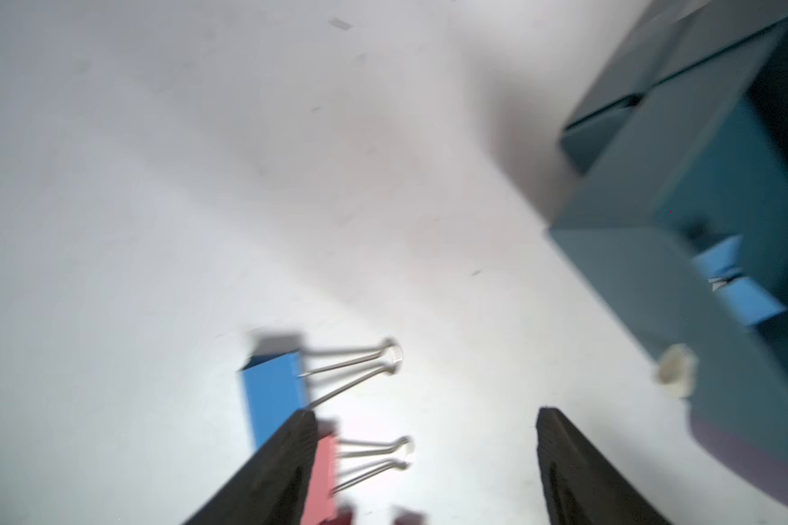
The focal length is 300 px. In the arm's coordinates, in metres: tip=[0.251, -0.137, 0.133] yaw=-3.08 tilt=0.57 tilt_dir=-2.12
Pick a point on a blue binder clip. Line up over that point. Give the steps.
Blue binder clip: pixel (275, 385)
Going straight down, the gripper lands at: (365, 322)
Error right in the picture ≈ -0.056 m
Error up in the picture ≈ -0.027 m
Picture right, in the arm's axes = (cos(yaw), sin(yaw)) = (cos(-3.08), sin(-3.08)) = (-0.998, -0.062)
Picture up, in the arm's axes = (-sin(yaw), cos(yaw)) = (0.062, -0.998)
Move = error right · picture right + error up · picture up = -0.056 · (-0.998, -0.062) + (-0.027) · (0.062, -0.998) = (0.054, 0.030) m
Goal = tip + move = (0.251, -0.137) + (0.054, 0.030) = (0.305, -0.107) m
Length of the move = √(0.054² + 0.030²) = 0.062 m
Lined up before the move (within 0.02 m)? 0.062 ≥ 0.02, so no
